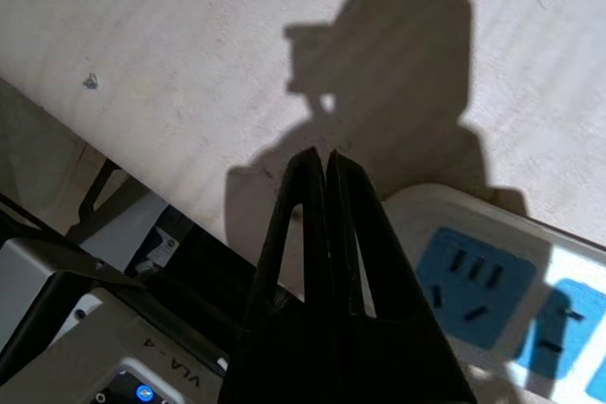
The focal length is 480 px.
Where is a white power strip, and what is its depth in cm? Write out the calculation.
Pixel: (427, 208)
Opposite edges: (540, 392), (599, 249)
Size in pixels = √((599 - 540)² + (392 - 249)²) = 155 px
True size ≈ 5.1 cm
Depth = focal length · true size / size in pixels = 480 · 5.1 / 155 = 15.8 cm
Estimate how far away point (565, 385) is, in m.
0.16
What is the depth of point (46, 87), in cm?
22.0
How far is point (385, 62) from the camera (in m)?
0.18
